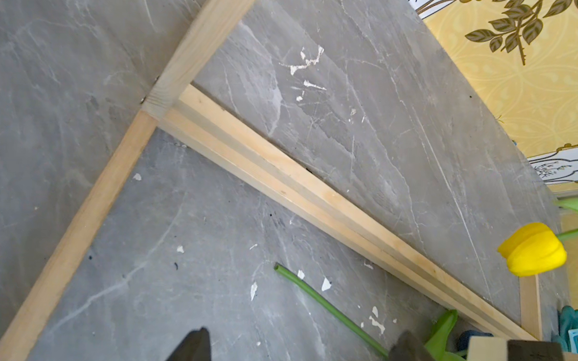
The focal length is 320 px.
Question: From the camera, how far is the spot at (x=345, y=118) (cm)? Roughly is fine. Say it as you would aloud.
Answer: Thirty-three centimetres.

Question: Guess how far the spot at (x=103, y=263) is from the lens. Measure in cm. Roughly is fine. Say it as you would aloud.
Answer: Eighteen centimetres.

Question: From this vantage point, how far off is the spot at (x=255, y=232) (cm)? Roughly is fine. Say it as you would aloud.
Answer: Twenty-four centimetres.

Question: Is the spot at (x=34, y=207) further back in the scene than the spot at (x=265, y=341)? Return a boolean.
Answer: False

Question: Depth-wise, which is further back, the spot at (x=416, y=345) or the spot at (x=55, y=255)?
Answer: The spot at (x=55, y=255).

